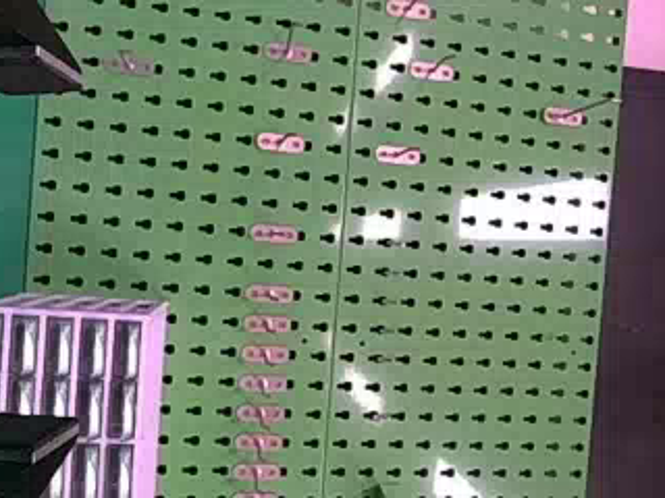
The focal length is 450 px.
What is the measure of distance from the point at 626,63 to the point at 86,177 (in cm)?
108.1

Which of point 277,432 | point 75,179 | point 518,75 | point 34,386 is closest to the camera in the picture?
point 34,386

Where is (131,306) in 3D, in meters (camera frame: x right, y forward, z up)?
(-0.292, 0.627, -0.083)

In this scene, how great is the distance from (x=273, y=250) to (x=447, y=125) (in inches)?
14.51

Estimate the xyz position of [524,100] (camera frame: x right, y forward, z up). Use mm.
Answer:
(336, 819, 262)

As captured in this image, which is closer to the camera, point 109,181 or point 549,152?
point 109,181

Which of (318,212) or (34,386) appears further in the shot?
(318,212)

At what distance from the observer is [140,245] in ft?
2.264

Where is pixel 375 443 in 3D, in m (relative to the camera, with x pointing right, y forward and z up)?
(0.072, 0.779, -0.336)

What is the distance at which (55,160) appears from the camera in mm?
662

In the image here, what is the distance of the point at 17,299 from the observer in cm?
58.4

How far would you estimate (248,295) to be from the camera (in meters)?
0.724

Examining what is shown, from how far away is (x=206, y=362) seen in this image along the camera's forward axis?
0.714 m

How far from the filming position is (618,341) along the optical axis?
0.944 meters

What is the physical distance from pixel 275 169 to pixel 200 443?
467 millimetres

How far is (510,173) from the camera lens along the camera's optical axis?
81.6 centimetres

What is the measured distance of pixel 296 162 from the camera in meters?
0.739

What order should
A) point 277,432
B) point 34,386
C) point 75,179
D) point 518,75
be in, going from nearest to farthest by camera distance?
point 34,386 → point 75,179 → point 277,432 → point 518,75

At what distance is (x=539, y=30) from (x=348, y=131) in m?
0.401

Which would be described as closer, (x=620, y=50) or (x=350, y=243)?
(x=350, y=243)

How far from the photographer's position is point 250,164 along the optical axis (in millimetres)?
723

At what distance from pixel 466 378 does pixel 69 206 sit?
2.374ft

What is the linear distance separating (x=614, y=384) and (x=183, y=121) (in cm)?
96.7
